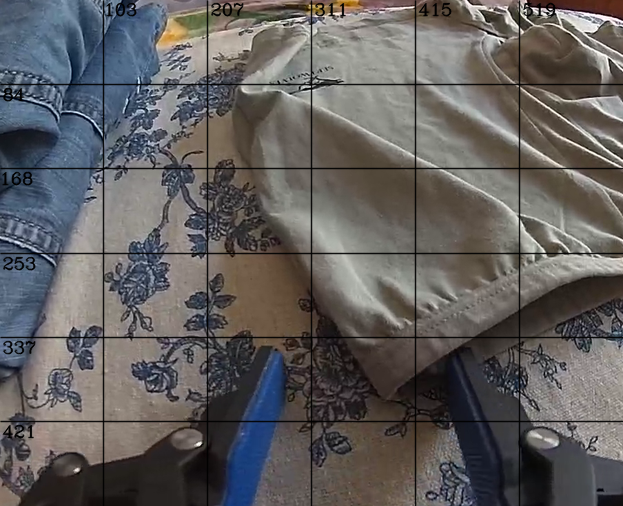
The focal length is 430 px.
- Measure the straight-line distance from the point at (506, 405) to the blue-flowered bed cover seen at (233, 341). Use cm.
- 8.9cm
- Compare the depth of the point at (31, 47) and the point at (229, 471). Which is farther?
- the point at (31, 47)
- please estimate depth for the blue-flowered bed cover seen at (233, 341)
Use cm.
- 13.9cm
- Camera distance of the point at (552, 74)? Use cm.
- 21.8cm
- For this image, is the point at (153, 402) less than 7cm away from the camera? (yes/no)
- no
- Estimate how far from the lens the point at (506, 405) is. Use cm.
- 8.2cm
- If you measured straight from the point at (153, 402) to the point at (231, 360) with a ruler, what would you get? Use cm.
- 3.1cm
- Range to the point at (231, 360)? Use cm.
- 13.4cm
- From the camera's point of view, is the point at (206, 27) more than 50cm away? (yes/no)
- yes
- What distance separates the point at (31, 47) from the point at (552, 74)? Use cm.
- 27.9cm
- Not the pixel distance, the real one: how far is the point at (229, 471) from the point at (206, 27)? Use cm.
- 118.2cm
